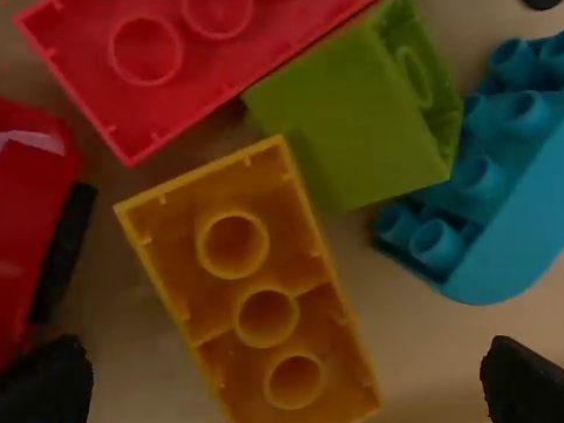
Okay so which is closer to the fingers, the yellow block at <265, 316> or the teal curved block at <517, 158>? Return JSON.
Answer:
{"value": "yellow block"}
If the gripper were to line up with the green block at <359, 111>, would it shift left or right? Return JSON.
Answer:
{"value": "right"}
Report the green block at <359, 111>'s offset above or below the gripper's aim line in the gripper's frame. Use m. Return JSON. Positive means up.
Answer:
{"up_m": 0.050}
